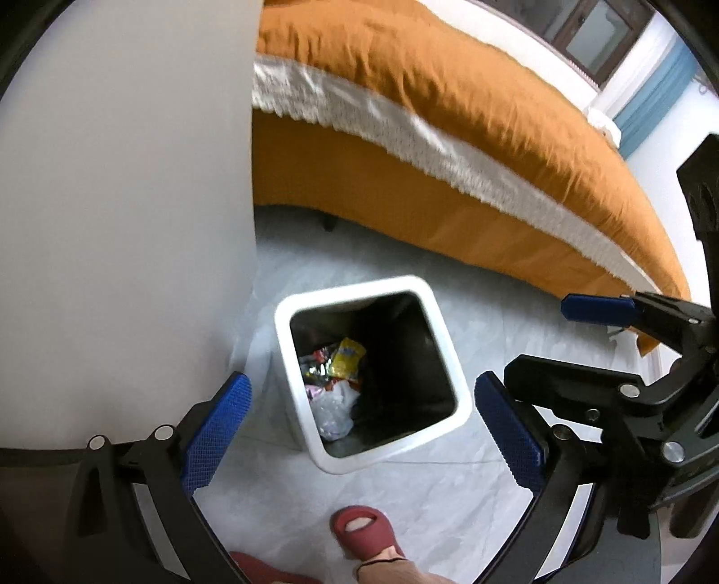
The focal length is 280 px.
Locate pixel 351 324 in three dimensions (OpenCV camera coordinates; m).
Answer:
(-0.013, 0.038, 0.447)

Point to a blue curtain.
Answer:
(647, 103)

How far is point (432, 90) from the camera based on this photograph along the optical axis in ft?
1.007

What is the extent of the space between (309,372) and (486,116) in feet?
1.826

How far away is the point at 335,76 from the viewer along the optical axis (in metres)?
0.298

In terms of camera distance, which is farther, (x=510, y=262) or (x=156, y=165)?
(x=510, y=262)

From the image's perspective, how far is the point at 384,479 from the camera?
513 mm

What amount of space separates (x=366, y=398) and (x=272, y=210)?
0.547 meters

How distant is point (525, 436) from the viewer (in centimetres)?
6.5

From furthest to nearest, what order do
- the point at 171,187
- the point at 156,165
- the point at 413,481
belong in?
the point at 413,481, the point at 171,187, the point at 156,165

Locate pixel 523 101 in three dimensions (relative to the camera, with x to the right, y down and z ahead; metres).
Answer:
(0.308, -0.374, 0.351)

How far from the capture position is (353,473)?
0.505 metres

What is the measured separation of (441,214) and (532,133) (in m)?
0.253

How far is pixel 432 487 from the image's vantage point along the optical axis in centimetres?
52.6

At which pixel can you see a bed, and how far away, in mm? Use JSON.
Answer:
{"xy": [472, 148], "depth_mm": 377}

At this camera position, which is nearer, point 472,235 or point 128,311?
point 128,311

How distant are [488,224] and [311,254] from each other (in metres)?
0.429

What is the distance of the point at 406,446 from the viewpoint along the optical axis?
0.281 metres

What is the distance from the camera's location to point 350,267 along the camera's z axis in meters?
0.705
